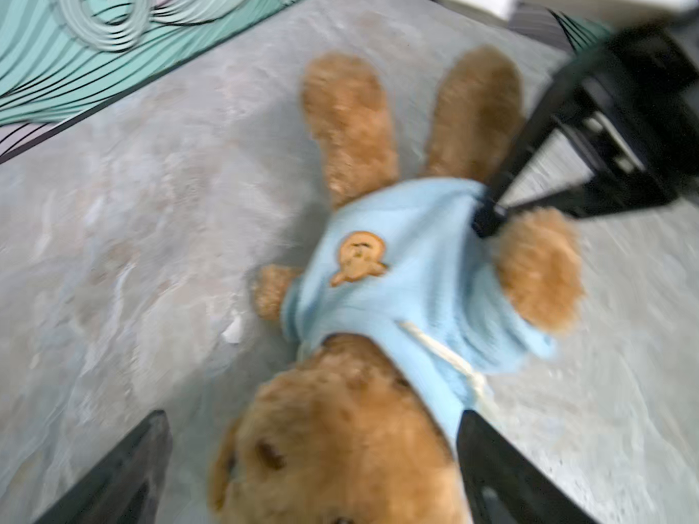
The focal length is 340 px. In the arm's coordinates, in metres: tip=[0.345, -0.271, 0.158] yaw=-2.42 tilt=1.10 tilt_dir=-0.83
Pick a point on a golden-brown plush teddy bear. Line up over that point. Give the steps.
Golden-brown plush teddy bear: at (334, 441)
Going straight down, the gripper lands at: (315, 447)
Gap right in the image ≈ 0.008 m
Gap up in the image ≈ 0.003 m
Image right, in the arm's axes = (cos(yaw), sin(yaw)) = (cos(-2.42), sin(-2.42)) = (-0.751, -0.661)
Image up, in the arm's axes = (-sin(yaw), cos(yaw)) = (0.661, -0.751)
Move = gap right × image right + gap up × image up = 0.008 × (-0.751, -0.661) + 0.003 × (0.661, -0.751) = (-0.004, -0.008) m
New position = tip + move = (0.345, -0.271) + (-0.004, -0.008) = (0.341, -0.279) m
Length of the move = √((-0.004)² + (-0.008)²) = 0.009 m
Lined up already (within 0.02 m)? 0.009 < 0.02, so yes
